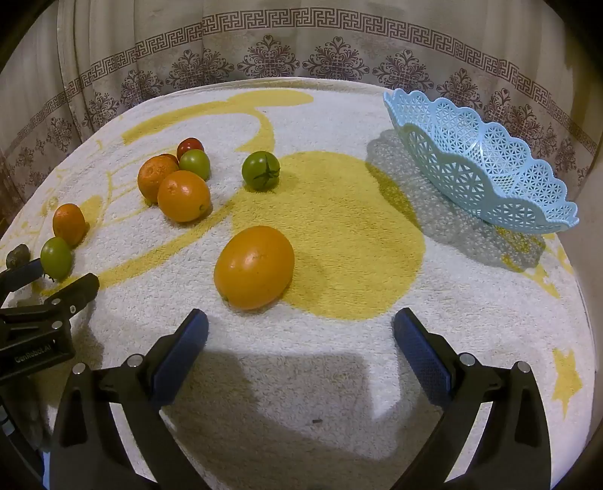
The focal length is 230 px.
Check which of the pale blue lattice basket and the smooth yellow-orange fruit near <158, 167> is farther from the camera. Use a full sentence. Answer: Of the pale blue lattice basket and the smooth yellow-orange fruit near <158, 167>, the one with the larger depth is the smooth yellow-orange fruit.
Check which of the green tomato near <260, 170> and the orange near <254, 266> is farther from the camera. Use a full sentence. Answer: Of the green tomato near <260, 170> and the orange near <254, 266>, the one with the larger depth is the green tomato.
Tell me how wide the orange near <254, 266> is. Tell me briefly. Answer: The true width of the orange near <254, 266> is 1.6 inches.
